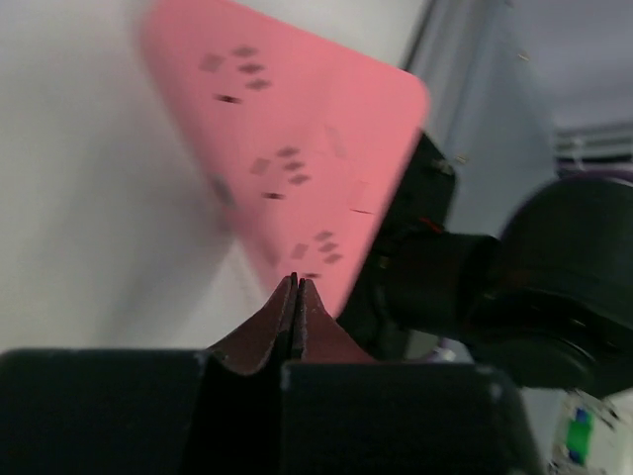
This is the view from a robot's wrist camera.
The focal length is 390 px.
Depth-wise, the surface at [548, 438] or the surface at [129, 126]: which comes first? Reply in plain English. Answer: Measured from the camera, the closer of the surface at [548, 438] and the surface at [129, 126] is the surface at [129, 126].
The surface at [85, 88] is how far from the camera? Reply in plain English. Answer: The range from the camera to the surface at [85, 88] is 5.5 inches.
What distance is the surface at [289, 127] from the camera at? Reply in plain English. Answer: The camera sees the surface at [289, 127] at a depth of 6.4 inches.
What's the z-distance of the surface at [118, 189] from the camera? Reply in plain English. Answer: In camera coordinates, the surface at [118, 189] has a depth of 5.9 inches.
